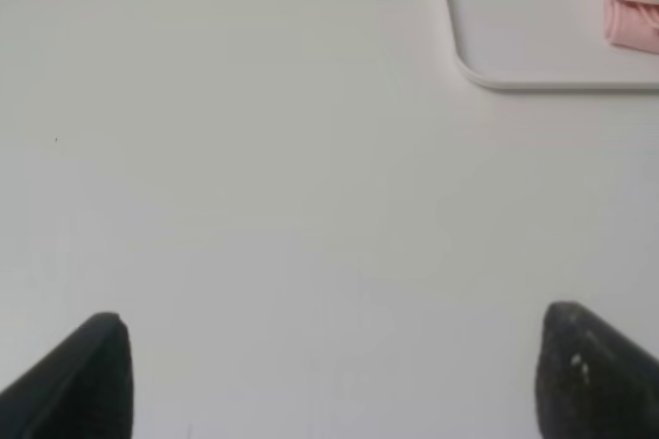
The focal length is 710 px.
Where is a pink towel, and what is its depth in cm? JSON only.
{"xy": [632, 23], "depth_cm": 54.7}
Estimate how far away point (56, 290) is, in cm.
42.0
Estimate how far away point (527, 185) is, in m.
0.477
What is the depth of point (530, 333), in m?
0.410
